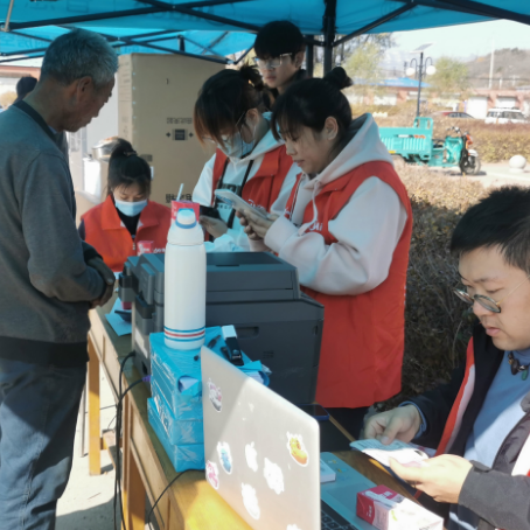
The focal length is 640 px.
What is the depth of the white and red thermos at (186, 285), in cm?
137.8
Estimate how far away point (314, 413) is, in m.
1.521
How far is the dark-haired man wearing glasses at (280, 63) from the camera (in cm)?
281.6
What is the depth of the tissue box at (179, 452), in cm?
130.5
